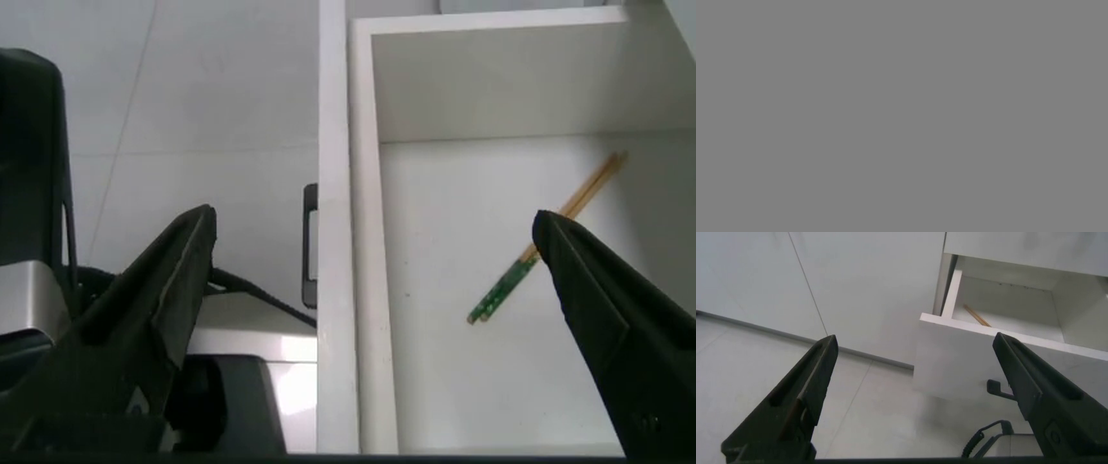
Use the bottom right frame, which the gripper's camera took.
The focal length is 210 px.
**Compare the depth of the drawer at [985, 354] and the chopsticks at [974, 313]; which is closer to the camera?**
The drawer

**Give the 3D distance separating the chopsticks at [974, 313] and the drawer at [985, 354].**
28.8 cm

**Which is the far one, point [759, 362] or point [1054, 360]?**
Point [759, 362]

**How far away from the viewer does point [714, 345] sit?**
99.3 cm

